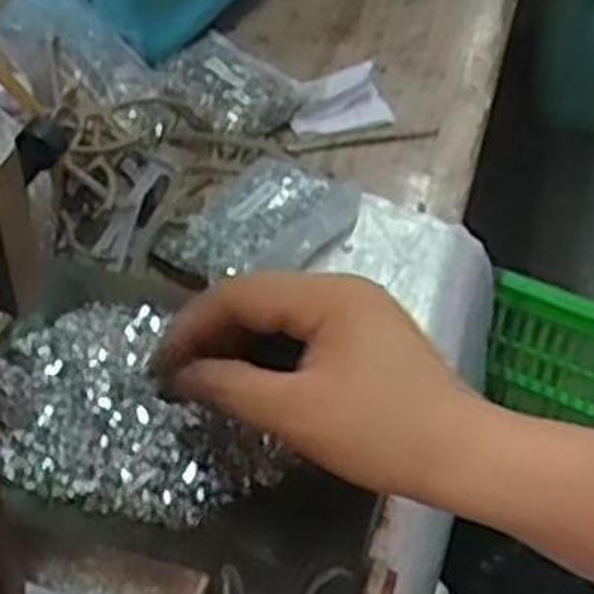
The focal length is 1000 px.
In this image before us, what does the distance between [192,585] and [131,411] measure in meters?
0.213

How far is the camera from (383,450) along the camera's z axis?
0.374 meters

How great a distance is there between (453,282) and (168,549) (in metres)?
0.363

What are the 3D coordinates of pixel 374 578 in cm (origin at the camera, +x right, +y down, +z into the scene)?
(3.5, 12.6, 46.3)

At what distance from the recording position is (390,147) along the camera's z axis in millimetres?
896

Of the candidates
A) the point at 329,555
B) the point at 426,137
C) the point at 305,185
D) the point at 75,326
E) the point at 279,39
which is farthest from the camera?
the point at 279,39

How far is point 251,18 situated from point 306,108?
0.977 feet

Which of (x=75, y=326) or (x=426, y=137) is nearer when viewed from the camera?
(x=75, y=326)

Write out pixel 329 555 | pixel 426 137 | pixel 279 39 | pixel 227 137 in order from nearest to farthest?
pixel 329 555
pixel 227 137
pixel 426 137
pixel 279 39

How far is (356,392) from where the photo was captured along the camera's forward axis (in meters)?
0.372

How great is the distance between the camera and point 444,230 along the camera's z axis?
776 millimetres

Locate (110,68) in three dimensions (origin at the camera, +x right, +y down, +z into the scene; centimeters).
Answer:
(-16.2, -19.8, 85.0)

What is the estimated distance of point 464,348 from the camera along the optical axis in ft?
2.283

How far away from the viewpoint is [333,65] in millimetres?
1121

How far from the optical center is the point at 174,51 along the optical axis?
93.8 cm

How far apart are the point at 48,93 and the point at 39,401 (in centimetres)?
43.4

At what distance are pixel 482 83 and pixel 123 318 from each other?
766mm

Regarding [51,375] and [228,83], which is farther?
[228,83]

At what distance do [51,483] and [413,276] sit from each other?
34.3cm

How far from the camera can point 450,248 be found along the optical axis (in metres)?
0.759

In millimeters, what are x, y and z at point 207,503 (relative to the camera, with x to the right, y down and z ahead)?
(-40, 91, 448)

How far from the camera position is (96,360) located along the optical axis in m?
0.493

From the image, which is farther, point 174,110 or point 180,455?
point 174,110
